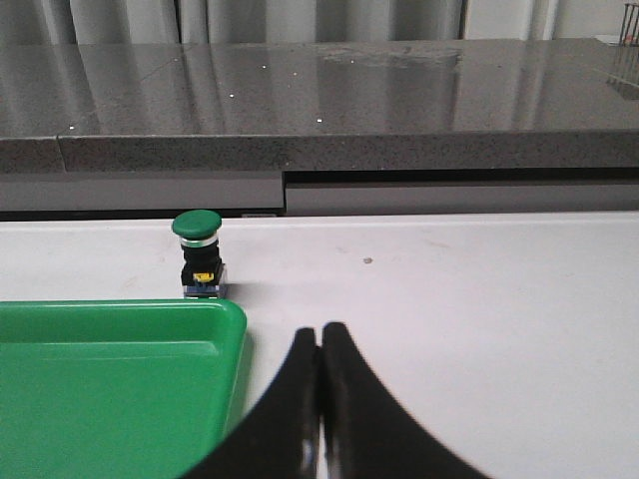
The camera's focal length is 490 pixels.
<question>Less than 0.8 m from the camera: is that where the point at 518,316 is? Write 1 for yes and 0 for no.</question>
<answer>1</answer>
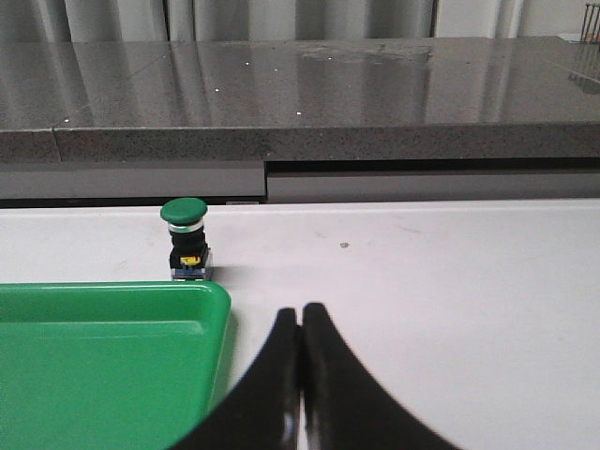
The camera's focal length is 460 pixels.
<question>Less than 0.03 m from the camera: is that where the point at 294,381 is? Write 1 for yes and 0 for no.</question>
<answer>0</answer>
